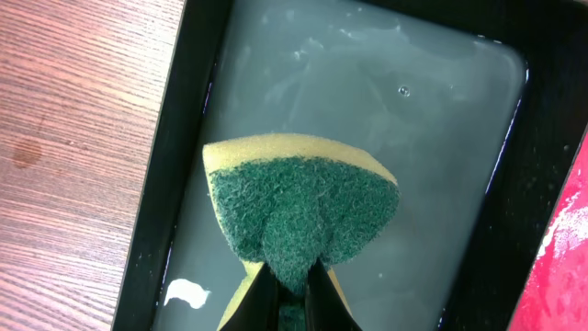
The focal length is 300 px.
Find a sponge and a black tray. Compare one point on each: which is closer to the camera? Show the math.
Sponge: at (305, 196), depth ≈ 8.1 cm
Black tray: at (539, 26), depth ≈ 14.4 cm
Comparison: 8.1 < 14.4
Closer: sponge
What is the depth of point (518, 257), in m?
0.145
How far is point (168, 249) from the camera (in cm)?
17.9
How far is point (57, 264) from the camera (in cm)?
18.7
